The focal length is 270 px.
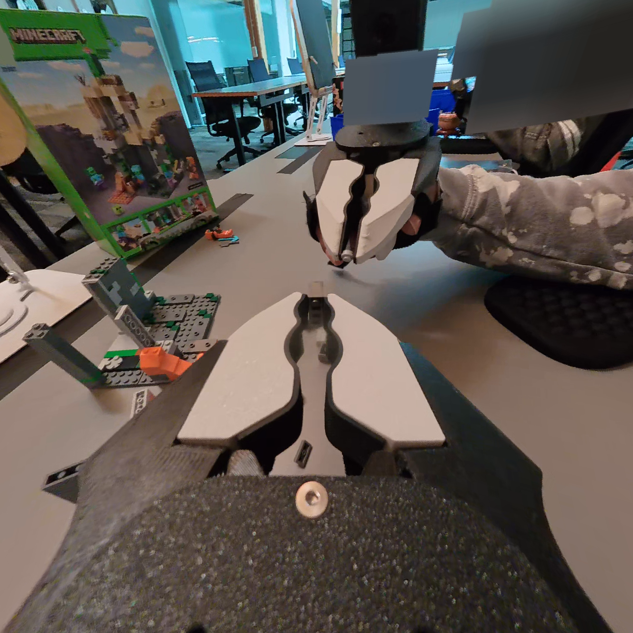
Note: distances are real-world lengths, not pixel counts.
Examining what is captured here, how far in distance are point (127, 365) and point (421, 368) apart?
283 mm

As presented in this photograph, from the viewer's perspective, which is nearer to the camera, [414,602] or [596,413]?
[414,602]

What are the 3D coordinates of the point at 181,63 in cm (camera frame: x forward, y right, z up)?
(463.8, -236.3, 441.9)

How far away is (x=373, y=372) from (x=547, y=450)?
0.200m

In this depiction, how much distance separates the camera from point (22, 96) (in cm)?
29.1

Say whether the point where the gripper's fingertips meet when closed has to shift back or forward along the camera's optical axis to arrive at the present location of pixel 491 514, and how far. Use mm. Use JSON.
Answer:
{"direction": "back", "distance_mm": 93}

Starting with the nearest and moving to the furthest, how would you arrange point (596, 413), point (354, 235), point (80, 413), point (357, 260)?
point (357, 260) < point (354, 235) < point (596, 413) < point (80, 413)

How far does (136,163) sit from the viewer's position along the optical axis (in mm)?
389

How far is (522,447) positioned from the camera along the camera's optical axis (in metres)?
0.193

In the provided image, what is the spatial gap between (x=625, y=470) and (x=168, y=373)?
13.77 inches

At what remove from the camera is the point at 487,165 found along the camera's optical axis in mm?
668

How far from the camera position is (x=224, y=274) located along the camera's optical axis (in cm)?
37.8

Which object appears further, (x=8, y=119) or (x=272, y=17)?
(x=272, y=17)

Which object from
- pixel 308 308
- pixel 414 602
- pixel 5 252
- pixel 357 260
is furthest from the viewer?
pixel 5 252

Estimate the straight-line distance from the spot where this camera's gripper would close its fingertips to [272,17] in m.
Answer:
7.002

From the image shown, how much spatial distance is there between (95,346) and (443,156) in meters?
0.954

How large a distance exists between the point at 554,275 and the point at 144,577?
373mm

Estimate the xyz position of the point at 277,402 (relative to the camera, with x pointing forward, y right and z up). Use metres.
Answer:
(0.072, -0.011, -0.023)

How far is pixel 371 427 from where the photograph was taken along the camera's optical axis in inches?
2.60

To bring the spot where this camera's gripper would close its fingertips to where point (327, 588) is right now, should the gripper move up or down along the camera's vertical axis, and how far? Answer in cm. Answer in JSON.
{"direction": "down", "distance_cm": 4.9}

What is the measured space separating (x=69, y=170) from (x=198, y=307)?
0.244m

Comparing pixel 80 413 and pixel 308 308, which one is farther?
pixel 80 413

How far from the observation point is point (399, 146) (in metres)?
0.192

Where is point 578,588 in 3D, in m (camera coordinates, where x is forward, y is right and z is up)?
(0.043, 0.042, -0.044)

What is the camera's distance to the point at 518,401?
0.715 ft

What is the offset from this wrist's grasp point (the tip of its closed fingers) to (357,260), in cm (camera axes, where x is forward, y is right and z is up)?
(1.4, 2.5, 2.4)

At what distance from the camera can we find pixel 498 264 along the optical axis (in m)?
0.292
